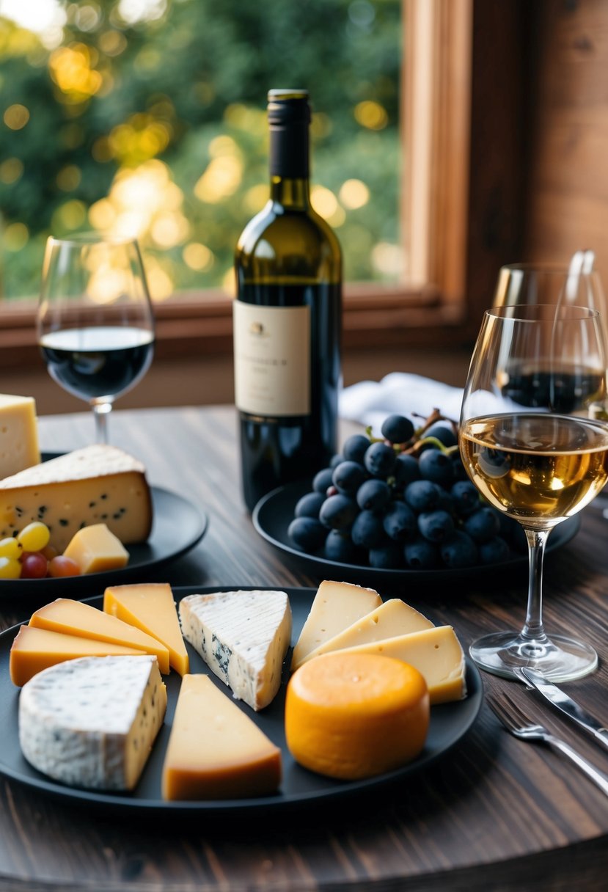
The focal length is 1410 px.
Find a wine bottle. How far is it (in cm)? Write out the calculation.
Position in the image: (287, 318)
Edges: (284, 483), (290, 90)
Size in the image = √((290 - 284)² + (483 - 90)²) = 393 px
True size ≈ 29.4 cm
Depth = focal length × true size / size in the image = 1410 × 29.4 / 393 = 105.5 cm
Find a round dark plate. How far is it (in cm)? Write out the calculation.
Position in the image: (361, 574)
Edges: (254, 525), (565, 544)
Size in the image = √((565 - 254)² + (544 - 525)²) = 312 px
True size ≈ 21.6 cm
Depth = focal length × true size / size in the image = 1410 × 21.6 / 312 = 97.6 cm
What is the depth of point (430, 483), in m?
0.95
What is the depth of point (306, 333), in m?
1.04
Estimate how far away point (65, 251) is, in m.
1.11
